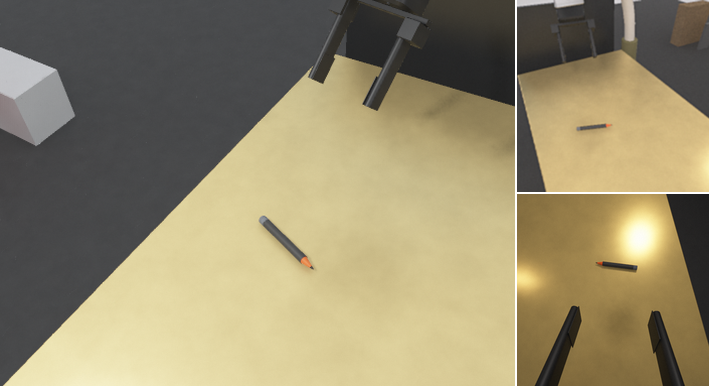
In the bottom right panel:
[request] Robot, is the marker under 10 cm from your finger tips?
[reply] No
